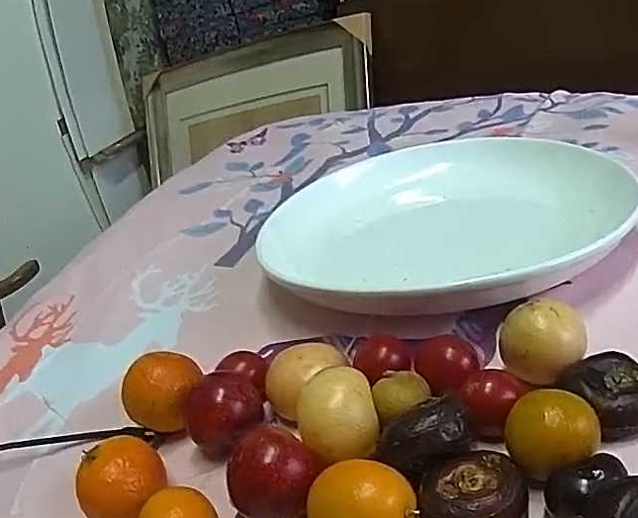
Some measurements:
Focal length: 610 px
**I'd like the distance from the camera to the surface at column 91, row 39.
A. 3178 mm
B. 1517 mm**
B

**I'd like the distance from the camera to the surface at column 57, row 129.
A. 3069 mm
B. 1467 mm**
B

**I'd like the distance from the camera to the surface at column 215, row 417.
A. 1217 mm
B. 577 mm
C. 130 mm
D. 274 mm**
D

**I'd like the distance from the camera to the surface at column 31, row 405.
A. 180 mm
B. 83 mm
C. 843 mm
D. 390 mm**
D

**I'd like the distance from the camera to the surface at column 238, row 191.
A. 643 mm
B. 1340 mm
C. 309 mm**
A

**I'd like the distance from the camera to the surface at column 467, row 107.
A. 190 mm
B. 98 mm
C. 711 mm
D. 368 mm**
C

